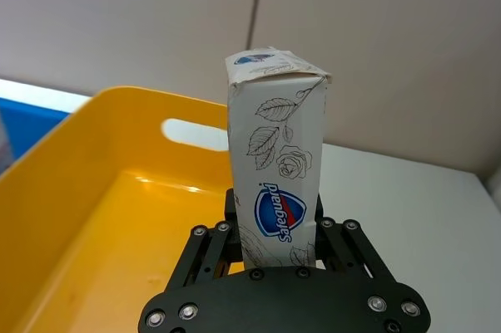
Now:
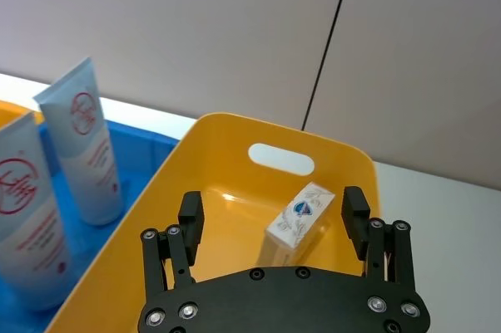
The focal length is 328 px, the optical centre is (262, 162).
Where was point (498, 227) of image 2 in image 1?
[434, 201]
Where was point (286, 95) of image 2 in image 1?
[216, 73]
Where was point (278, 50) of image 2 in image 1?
[200, 23]
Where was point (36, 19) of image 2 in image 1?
out of view
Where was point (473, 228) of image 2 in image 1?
[409, 203]
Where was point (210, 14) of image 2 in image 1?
out of view
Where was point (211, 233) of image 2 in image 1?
[121, 218]
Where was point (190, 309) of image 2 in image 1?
on the gripper
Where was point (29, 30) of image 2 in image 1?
out of view
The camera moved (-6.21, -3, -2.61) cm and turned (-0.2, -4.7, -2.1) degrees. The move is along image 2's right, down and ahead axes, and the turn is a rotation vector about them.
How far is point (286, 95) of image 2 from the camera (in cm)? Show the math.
In image 1: (216, 73)
Lens distortion: small
With the camera's turn undone = (216, 73) rotated by (0.2, 4.7, 2.1) degrees = (246, 71)
Shift in x = 246 - 286 = -40 px
Pixels from centre = 246 - 262 = -16 px
Depth = (focal length · move right - pixels from centre · move ahead) / shift = (328 · (-6.21) - (-16) · (-2.61)) / (-40) = (-2036.88 - 41.76) / (-40) = -2078.64 / (-40) = 52.0 cm
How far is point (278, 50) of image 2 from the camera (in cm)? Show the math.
In image 1: (200, 23)
Lens distortion: small
With the camera's turn undone = (200, 23) rotated by (0.2, 4.7, 2.1) degrees = (233, 22)
Shift in x = 233 - 278 = -45 px
Pixels from centre = 233 - 262 = -29 px
Depth = (focal length · move right - pixels from centre · move ahead) / shift = (328 · (-6.21) - (-29) · (-2.61)) / (-45) = (-2036.88 - 75.69) / (-45) = -2112.57 / (-45) = 46.9 cm
